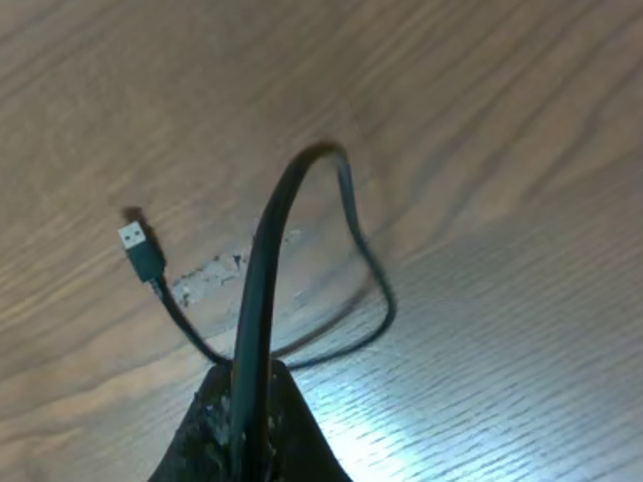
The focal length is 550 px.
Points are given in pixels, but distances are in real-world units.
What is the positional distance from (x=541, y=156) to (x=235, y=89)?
0.516 feet

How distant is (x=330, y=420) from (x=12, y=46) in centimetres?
28.1

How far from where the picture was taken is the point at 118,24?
0.280 metres

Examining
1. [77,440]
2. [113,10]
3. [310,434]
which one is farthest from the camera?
[77,440]

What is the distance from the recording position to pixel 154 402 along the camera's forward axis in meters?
0.317

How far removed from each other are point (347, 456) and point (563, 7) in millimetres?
257

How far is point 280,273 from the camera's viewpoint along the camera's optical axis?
300 millimetres

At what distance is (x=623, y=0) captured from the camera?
27.2cm

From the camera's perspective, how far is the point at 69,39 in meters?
0.282

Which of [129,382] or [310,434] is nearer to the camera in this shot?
[310,434]

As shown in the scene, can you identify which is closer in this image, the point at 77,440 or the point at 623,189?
the point at 623,189

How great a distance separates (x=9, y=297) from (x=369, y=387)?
22.1 centimetres

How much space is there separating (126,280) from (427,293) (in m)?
0.168

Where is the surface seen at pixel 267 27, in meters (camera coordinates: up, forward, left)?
(0.111, 0.278, 0.029)

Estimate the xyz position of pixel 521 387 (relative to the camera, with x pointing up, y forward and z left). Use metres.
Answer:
(-0.076, 0.306, -0.102)

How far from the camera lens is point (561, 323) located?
0.983 ft

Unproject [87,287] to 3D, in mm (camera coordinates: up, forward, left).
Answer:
(-28, 307, 139)

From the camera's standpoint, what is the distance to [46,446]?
1.070ft

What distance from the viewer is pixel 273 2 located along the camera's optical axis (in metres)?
0.276

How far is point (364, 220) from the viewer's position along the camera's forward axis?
294mm

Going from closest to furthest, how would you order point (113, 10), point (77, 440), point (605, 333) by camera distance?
point (113, 10) → point (605, 333) → point (77, 440)

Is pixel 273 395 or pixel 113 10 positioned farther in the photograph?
pixel 113 10

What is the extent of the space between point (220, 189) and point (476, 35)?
0.492 feet
